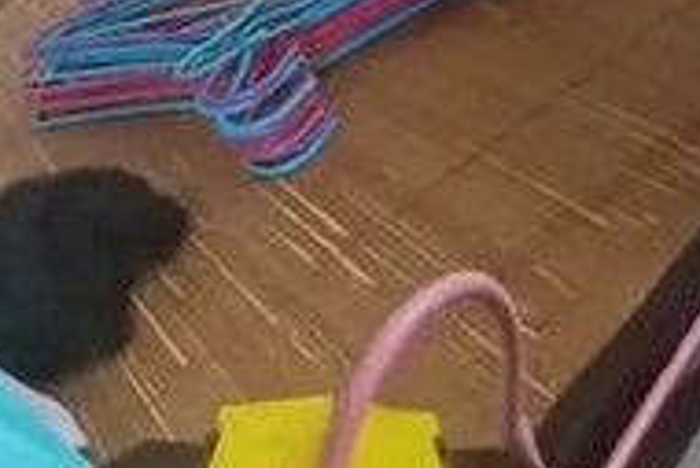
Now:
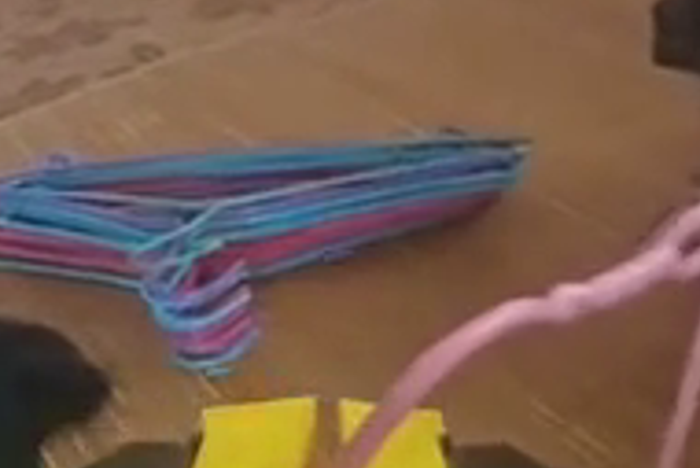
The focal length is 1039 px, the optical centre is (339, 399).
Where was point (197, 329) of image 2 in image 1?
[266, 132]
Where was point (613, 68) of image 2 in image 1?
out of view
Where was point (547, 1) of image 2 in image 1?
out of view
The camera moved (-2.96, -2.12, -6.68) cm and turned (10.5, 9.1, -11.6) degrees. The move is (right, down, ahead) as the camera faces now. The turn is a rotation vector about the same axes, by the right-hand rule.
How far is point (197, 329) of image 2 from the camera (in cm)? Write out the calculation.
Same point in image 1: (266, 132)
Lens distortion: small
Without the rotation = (266, 132) rotated by (-10.5, -9.1, 11.6) degrees = (139, 298)
Disparity in x = 139 - 197 = -58 px
Pixels from centre = 139 - 339 = -200 px
Depth = (focal length * move right - pixels from centre * move ahead) / disparity = (1039 * (-2.96) - (-200) * (-6.68)) / (-58) = (-3075.44 - 1336) / (-58) = -4411.44 / (-58) = 76.1 cm
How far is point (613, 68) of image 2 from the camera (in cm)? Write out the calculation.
Same point in image 1: out of view, so can't triangulate
Depth ≈ 113.8 cm
